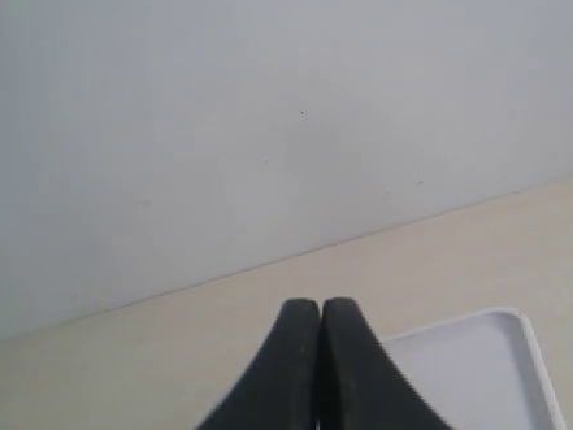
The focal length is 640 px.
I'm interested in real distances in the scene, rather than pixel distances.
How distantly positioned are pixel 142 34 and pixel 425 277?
0.386 m

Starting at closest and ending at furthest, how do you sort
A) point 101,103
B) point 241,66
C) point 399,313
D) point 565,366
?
point 565,366
point 399,313
point 241,66
point 101,103

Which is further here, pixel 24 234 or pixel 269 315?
pixel 24 234

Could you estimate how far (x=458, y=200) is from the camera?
0.694 meters

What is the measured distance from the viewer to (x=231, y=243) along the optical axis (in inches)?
31.00

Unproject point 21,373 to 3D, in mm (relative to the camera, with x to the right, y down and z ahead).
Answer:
(-325, 193, 829)

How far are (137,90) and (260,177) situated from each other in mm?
167

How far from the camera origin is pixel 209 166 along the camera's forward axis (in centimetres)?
74.1

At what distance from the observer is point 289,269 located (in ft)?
2.480

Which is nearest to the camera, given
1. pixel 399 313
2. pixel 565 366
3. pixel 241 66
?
pixel 565 366

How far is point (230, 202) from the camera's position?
75.9cm

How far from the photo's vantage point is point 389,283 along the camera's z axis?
2.061 ft

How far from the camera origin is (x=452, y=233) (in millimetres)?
661

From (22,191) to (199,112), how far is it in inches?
10.50

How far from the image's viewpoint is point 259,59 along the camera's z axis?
26.10 inches

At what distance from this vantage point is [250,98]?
687 mm

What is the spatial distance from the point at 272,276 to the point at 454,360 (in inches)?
12.41

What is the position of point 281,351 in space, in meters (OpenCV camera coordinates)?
(-0.001, 0.020, 0.096)

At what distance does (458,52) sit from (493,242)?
18.8 cm

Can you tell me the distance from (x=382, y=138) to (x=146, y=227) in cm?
31.8

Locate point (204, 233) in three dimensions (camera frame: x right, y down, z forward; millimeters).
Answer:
(-99, 22, 788)

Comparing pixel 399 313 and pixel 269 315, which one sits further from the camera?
pixel 269 315

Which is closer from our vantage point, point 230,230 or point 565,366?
point 565,366
